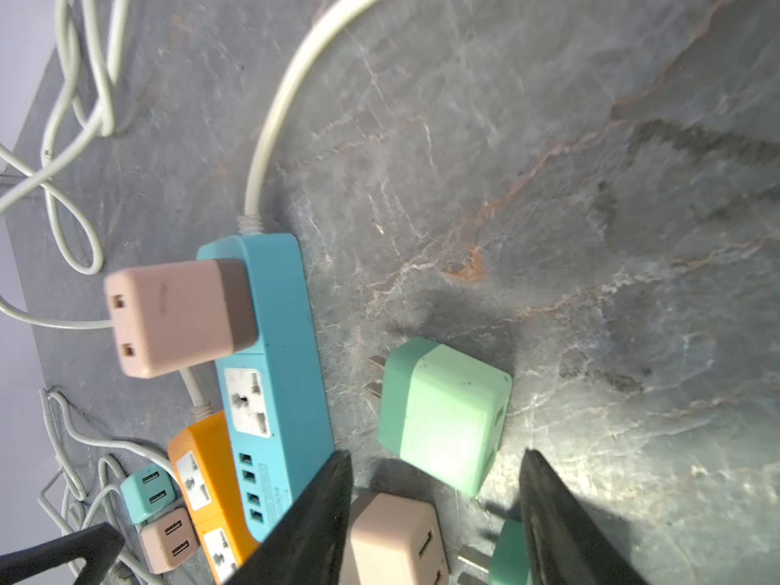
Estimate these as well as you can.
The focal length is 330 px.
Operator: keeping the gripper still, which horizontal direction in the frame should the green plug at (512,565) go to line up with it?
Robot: left
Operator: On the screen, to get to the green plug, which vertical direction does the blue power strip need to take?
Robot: down
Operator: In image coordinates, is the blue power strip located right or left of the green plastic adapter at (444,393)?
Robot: left
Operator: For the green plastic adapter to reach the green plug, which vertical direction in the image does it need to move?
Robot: down
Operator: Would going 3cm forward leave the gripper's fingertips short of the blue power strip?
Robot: yes
